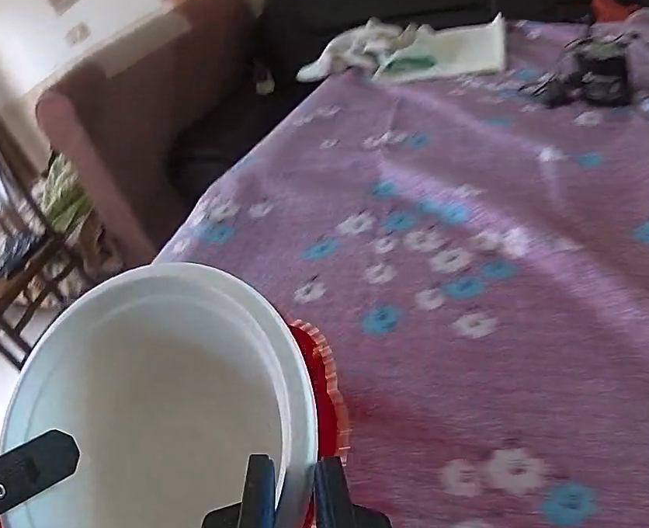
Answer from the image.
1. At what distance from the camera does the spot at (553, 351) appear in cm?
~22.4 centimeters.
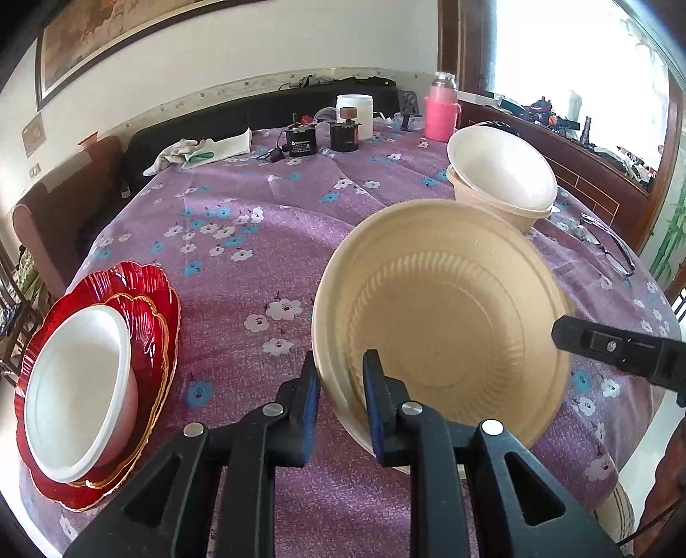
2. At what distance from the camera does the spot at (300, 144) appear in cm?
~44.7 centimeters.
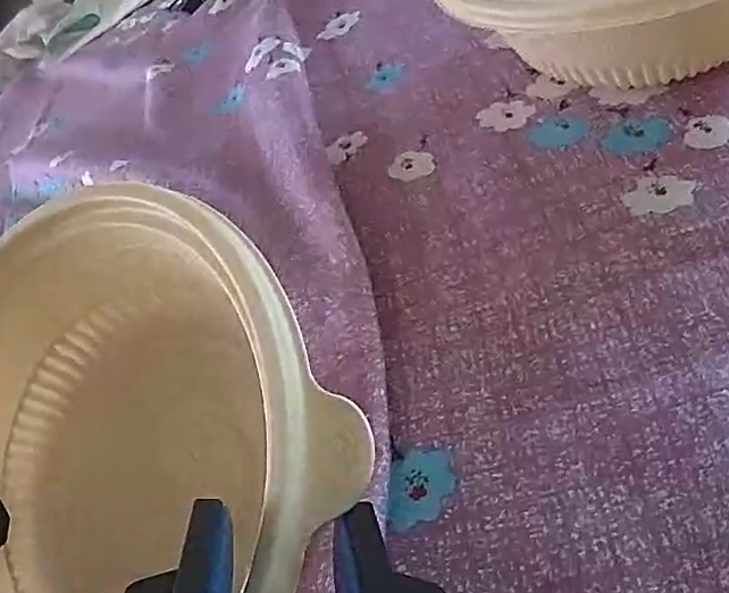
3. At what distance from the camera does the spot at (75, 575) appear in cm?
~17.3 centimeters.
